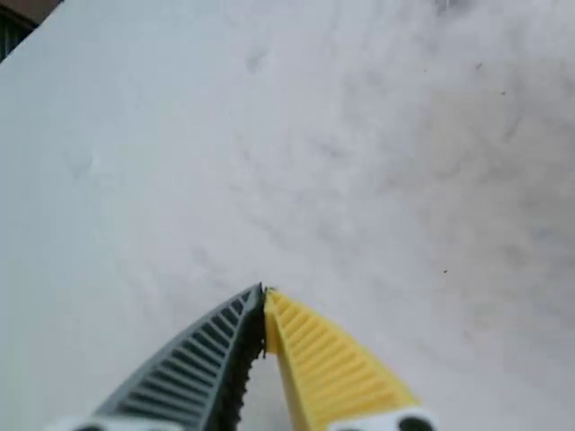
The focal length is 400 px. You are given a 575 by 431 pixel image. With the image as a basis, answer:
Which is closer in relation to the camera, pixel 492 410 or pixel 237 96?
pixel 492 410

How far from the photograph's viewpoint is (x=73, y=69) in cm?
33.0

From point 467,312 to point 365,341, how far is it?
0.040 m

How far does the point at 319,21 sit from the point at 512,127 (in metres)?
0.120

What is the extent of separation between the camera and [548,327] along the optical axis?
0.134 metres

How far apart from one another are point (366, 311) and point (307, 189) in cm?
6.3

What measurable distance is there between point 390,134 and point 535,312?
0.091m

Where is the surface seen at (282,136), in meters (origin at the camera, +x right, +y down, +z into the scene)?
(-0.003, -0.042, 0.210)

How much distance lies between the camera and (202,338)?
0.100 metres

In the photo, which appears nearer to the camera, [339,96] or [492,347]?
[492,347]

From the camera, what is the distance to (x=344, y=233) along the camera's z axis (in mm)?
178

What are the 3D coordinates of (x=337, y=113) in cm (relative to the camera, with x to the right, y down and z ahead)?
(2.4, -5.0, 19.9)

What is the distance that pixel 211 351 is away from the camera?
0.318 feet

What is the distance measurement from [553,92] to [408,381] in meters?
0.123

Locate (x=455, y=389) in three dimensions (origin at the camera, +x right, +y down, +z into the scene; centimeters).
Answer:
(5.7, 6.0, 14.1)

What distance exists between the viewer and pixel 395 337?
15.5 cm

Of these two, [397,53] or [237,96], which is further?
[237,96]

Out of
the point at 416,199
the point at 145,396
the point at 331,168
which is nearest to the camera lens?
the point at 145,396

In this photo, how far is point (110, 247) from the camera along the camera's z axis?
0.245 m

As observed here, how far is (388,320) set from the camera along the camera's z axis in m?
0.158

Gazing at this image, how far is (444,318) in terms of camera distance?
149 mm

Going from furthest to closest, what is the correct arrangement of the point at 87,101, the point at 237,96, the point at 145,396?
the point at 87,101 → the point at 237,96 → the point at 145,396

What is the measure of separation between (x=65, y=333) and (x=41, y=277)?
0.049 meters
